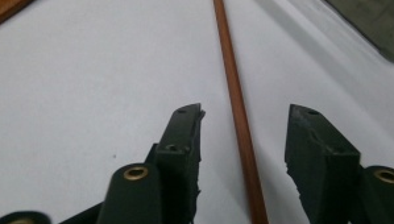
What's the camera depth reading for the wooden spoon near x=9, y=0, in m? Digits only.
0.174
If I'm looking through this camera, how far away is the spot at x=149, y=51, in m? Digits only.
0.155
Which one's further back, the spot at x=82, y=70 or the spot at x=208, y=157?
spot at x=82, y=70
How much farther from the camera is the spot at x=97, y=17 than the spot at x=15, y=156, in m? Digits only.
0.025
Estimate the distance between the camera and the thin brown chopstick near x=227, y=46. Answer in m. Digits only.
0.149
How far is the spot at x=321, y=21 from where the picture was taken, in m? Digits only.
0.153
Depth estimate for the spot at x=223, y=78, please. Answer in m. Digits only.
0.144
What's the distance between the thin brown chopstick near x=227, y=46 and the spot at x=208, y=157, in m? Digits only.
0.059
